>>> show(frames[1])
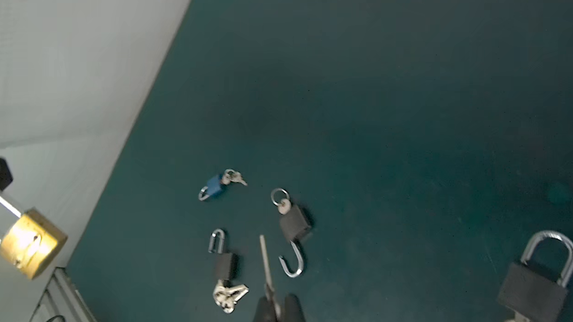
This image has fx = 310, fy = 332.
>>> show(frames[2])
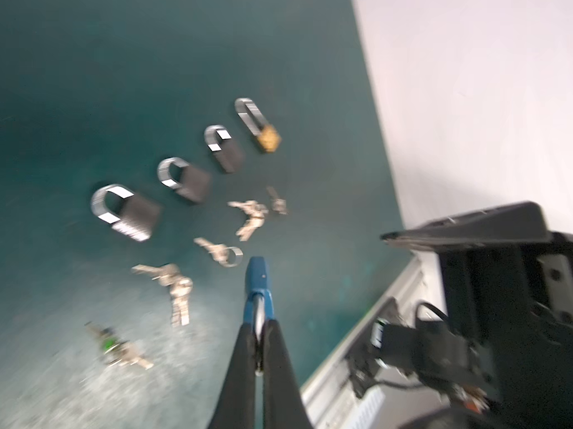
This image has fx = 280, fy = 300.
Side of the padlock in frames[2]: left.
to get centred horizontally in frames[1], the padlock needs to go left.
